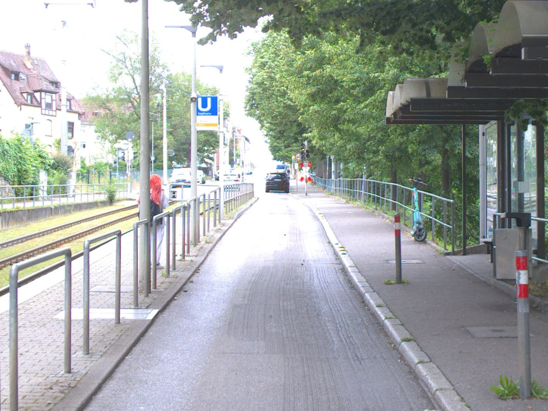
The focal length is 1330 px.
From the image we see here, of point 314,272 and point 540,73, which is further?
point 314,272

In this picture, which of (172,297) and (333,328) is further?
(172,297)

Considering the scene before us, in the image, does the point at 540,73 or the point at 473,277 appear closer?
the point at 540,73

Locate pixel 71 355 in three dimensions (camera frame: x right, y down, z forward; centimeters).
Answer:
(-165, 121, 1086)

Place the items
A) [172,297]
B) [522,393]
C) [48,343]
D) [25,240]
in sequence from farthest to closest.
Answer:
1. [25,240]
2. [172,297]
3. [48,343]
4. [522,393]

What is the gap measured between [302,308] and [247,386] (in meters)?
5.61

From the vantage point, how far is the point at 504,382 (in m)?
9.27

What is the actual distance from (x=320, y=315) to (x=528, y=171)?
4.70 meters

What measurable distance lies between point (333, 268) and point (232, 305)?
6.23 m

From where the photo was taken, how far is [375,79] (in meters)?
30.8

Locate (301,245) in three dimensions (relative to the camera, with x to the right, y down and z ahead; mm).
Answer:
(544, 775, 26109)

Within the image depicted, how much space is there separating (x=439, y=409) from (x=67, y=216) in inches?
1946

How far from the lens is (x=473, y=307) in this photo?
47.6 feet

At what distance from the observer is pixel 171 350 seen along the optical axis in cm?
1154

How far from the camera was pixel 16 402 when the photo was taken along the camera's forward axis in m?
8.33

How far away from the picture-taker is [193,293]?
17016mm

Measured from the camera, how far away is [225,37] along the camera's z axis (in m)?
19.7

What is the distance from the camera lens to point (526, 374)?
979cm

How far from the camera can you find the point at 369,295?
17050 mm

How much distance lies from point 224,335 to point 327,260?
1051 centimetres

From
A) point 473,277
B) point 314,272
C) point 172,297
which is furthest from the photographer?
point 314,272

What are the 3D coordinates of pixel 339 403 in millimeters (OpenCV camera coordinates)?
(452, 1340, 9052)

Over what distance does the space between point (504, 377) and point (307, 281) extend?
356 inches
